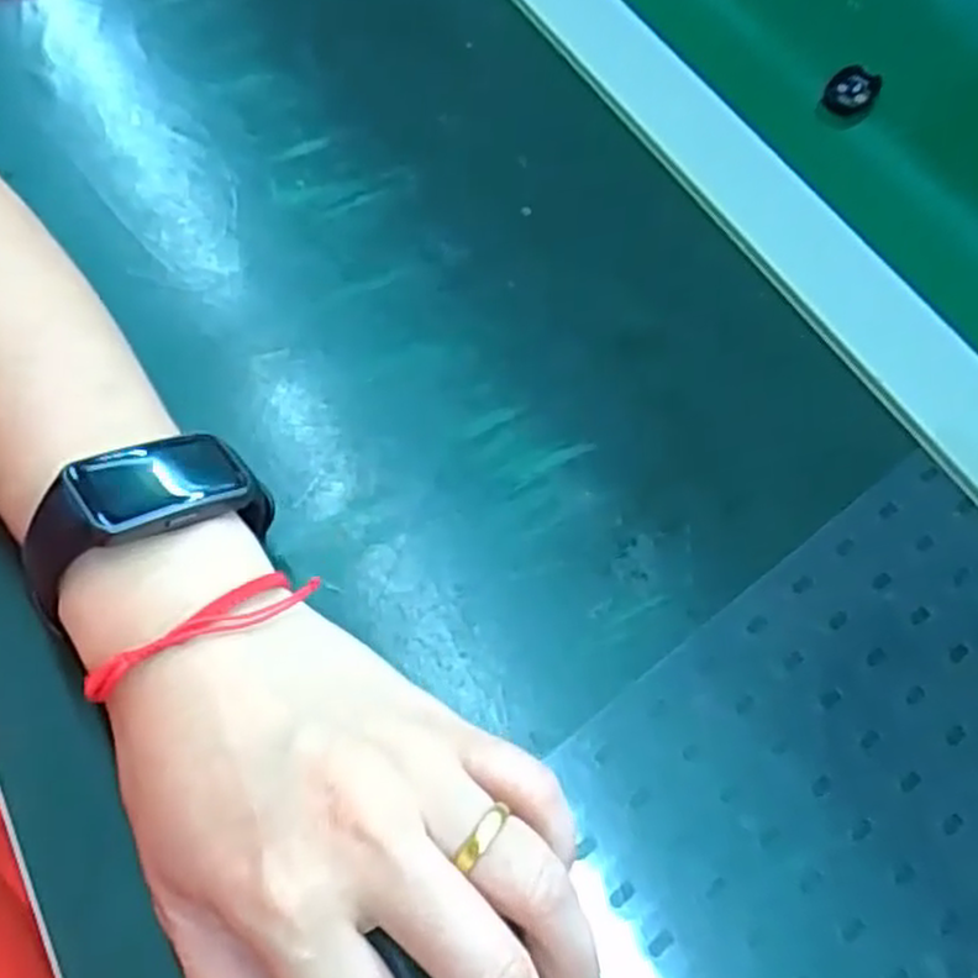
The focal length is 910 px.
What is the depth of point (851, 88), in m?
0.40
